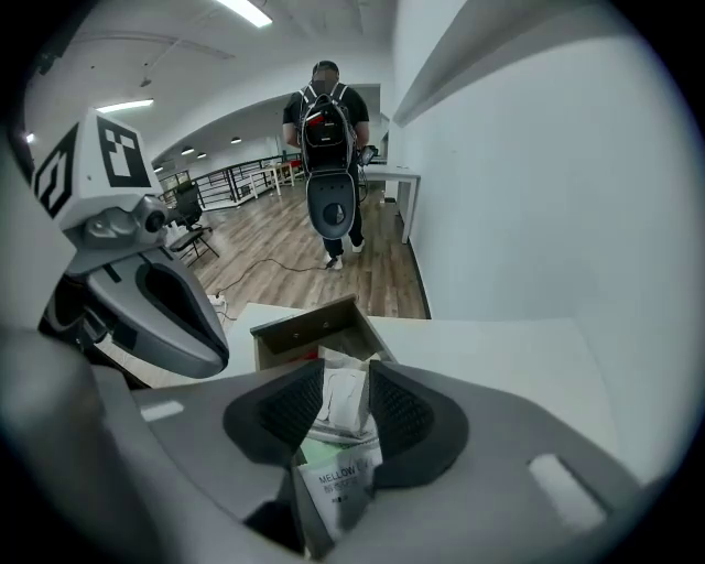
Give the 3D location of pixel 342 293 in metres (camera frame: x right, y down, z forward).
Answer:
(-0.047, 0.123, 1.315)

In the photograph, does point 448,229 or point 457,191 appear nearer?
point 457,191

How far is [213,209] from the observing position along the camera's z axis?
3.604 meters

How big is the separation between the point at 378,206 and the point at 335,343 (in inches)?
119.00

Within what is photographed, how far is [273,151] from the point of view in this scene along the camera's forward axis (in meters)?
4.179

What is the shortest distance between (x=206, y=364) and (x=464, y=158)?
1.044 metres

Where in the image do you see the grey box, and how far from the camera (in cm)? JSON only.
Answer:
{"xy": [308, 327], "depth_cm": 17.3}

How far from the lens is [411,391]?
0.211 ft

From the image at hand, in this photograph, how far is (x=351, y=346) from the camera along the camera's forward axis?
18.0 centimetres

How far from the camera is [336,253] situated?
153.9 cm

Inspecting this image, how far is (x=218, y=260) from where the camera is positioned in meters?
1.748

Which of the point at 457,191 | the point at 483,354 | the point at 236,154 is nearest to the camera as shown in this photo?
the point at 483,354

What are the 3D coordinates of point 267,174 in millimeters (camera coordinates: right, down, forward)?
(-2311, -2970, 4039)

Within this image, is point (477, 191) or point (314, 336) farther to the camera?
point (477, 191)

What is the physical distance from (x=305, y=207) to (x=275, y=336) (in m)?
3.174

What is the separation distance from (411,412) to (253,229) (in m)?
2.818

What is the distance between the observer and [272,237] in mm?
2082

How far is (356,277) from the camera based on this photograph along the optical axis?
57.06 inches
